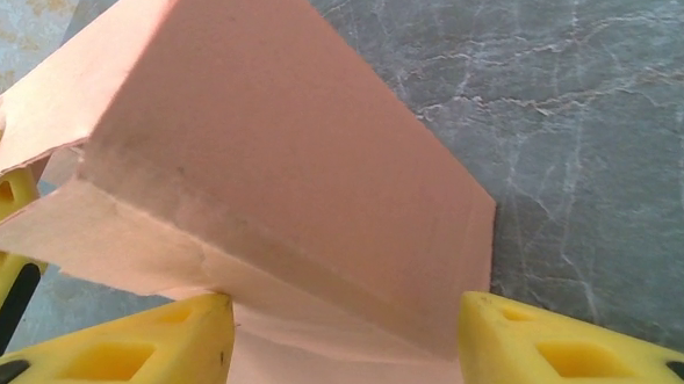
Can you see if the paper box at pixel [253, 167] is left of the fingertips? yep
In the end effector's frame, what's the up/down move from the current aim to the paper box? (in cm) Number only. Count down as positive. -3.8
